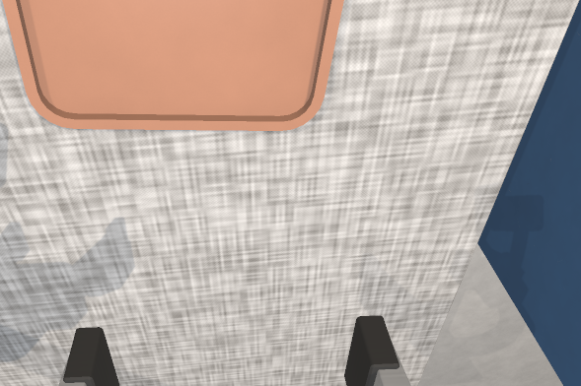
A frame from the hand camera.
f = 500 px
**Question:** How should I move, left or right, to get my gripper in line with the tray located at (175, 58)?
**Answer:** left

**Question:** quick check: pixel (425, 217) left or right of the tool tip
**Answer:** right

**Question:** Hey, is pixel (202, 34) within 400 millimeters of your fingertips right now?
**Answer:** Yes

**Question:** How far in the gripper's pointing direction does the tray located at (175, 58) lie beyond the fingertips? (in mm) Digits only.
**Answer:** 229

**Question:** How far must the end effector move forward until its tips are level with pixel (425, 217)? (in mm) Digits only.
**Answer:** 252

